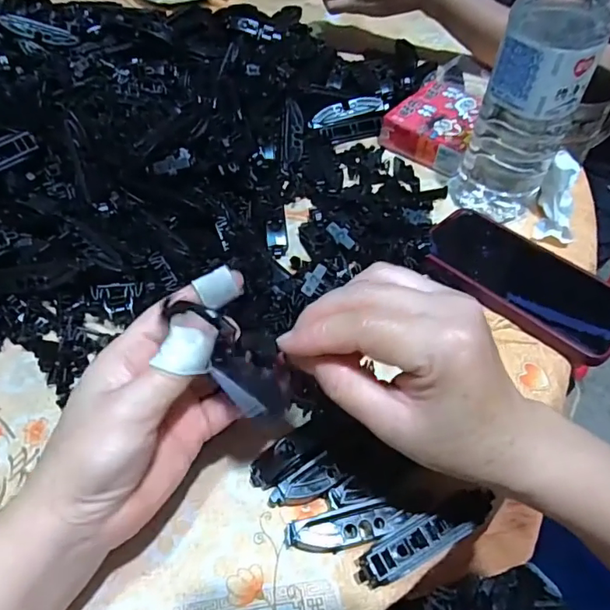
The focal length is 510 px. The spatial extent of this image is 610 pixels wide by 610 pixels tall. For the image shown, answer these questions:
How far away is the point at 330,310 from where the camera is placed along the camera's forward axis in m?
0.22

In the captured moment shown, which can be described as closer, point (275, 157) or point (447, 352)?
point (447, 352)

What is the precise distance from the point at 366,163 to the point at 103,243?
256 millimetres

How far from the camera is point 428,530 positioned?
26.7 cm

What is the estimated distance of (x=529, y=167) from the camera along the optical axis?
1.419ft

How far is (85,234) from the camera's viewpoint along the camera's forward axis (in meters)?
0.37

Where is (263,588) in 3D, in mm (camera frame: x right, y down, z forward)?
(-21, 144, 261)

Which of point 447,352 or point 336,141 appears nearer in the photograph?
point 447,352

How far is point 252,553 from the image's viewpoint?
0.889 feet

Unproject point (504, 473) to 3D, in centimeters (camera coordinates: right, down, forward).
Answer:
(8.3, 7.0, 21.4)

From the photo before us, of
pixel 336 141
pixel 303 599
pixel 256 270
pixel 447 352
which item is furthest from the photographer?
pixel 336 141

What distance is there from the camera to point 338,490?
280 mm

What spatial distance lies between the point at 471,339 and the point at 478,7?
509mm

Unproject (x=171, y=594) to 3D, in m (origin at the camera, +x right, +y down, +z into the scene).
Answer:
(-0.067, 0.145, 0.257)

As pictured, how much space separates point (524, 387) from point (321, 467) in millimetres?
153

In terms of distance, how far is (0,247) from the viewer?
1.160 ft

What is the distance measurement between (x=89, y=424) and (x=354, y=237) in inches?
10.19

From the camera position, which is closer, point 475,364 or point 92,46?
point 475,364

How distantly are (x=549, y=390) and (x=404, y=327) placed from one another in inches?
7.71

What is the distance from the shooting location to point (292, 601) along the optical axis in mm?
257

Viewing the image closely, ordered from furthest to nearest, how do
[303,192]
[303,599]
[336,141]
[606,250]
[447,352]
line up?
[606,250]
[336,141]
[303,192]
[303,599]
[447,352]

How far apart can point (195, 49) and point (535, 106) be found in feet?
1.16

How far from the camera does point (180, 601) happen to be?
25.6 cm
